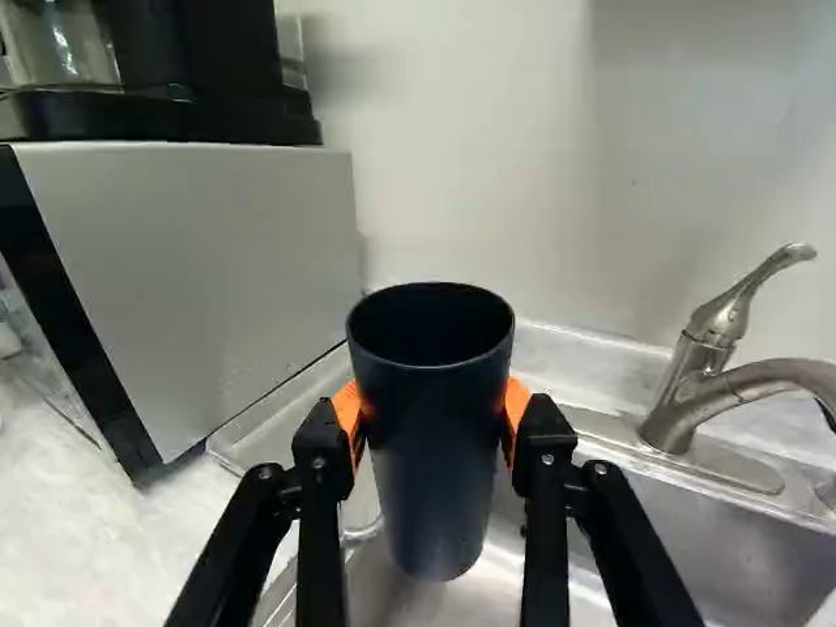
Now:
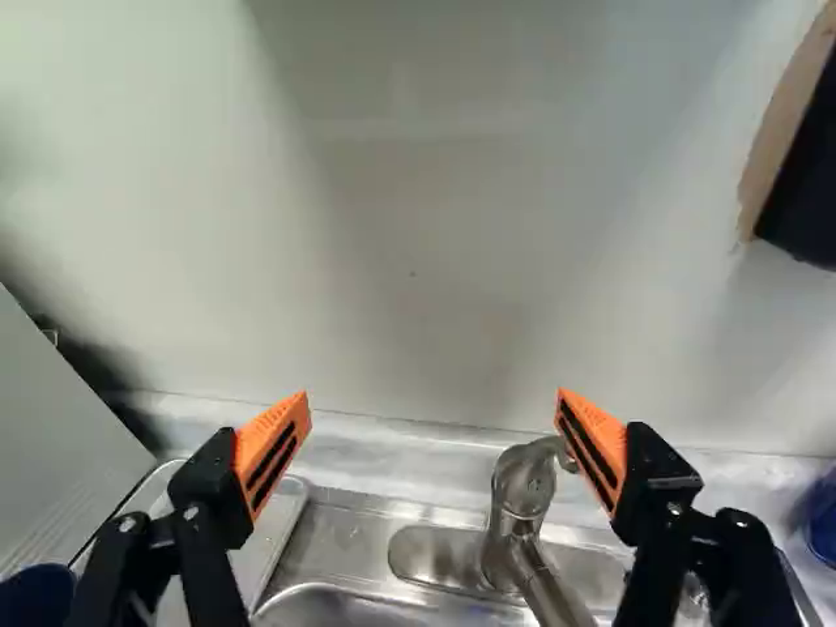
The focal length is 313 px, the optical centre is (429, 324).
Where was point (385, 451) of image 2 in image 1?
[549, 343]
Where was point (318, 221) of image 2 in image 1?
[576, 134]
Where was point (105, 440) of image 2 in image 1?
[349, 287]
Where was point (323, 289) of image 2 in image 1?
[554, 190]
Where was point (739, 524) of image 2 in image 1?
on the gripper
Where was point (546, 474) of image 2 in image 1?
[741, 313]
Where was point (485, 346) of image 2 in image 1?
[673, 249]
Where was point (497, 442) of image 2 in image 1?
[655, 347]
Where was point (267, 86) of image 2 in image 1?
[582, 43]
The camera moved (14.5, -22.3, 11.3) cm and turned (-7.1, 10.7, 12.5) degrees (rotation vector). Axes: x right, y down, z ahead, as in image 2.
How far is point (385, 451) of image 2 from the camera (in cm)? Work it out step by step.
Match in image 1: (549, 343)
Lens distortion: small
With the camera's turn undone = (549, 343) rotated by (7.1, -10.7, -12.5) degrees = (484, 285)
Shift in y = 285 - 451 = -166 px
Pixels from centre = 285 - 324 = -39 px
Depth = (focal length * move down - pixels from centre * move ahead) / shift = (313 * (-22.3) - (-39) * 11.3) / (-166) = (-6979.9 - (-440.7)) / (-166) = -6539.2 / (-166) = 39.4 cm
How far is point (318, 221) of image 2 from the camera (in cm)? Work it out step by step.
Match in image 1: (576, 134)
Lens distortion: small
With the camera's turn undone = (576, 134) rotated by (7.1, -10.7, -12.5) degrees = (471, 67)
Shift in y = 67 - 221 = -154 px
Pixels from centre = 67 - 324 = -257 px
Depth = (focal length * move down - pixels from centre * move ahead) / shift = (313 * (-22.3) - (-257) * 11.3) / (-154) = (-6979.9 - (-2904.1)) / (-154) = -4075.8 / (-154) = 26.5 cm
